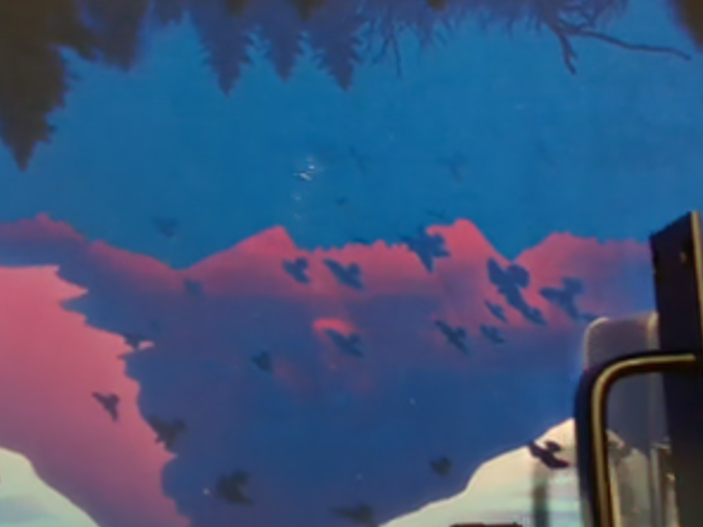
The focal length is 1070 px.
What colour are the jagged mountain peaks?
Pinkish red
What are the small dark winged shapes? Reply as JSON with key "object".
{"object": "birds"}
Which one's further back, the spot near [685, 383] or point [276, 145]?
Point [276, 145].
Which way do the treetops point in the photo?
They point downward.
